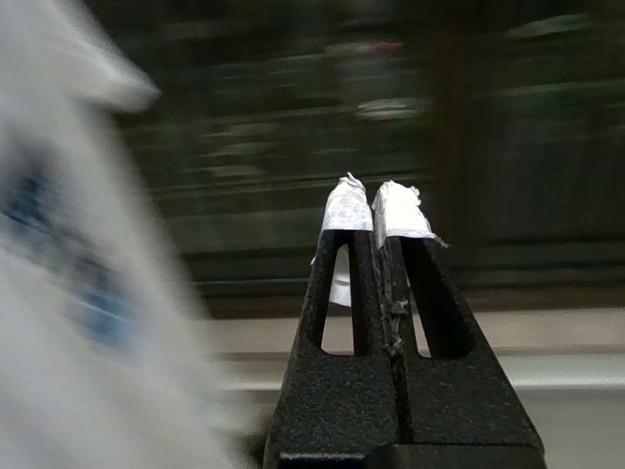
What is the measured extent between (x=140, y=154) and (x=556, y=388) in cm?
106.4

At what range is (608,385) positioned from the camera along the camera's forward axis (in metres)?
1.168

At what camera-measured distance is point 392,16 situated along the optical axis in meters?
0.729

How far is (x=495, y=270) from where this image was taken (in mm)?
1108

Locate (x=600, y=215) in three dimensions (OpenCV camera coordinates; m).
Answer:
(0.574, -0.037, 0.987)

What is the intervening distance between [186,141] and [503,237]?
65.7 cm

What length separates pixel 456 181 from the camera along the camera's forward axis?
0.943 metres

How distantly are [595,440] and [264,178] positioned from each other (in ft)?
3.135

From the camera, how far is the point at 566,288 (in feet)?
3.534

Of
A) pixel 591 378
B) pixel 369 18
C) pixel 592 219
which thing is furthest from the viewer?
pixel 591 378

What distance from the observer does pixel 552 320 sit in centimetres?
107.6

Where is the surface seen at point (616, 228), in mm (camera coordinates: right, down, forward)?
(619, -12, 1008)

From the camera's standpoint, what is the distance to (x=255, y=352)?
1.157m

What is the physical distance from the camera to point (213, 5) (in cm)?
72.4

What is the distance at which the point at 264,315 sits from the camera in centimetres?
118.8

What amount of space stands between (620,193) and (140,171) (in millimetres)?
908

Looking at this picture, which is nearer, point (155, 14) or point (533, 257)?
point (155, 14)

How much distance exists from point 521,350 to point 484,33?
0.652 metres

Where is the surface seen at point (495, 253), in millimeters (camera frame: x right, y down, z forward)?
(393, 40, 1080)

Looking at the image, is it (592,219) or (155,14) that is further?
(592,219)

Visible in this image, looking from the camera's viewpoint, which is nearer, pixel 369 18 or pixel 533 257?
pixel 369 18

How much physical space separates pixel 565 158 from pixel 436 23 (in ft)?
1.193

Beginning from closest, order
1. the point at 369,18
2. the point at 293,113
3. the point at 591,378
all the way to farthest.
the point at 369,18 < the point at 293,113 < the point at 591,378
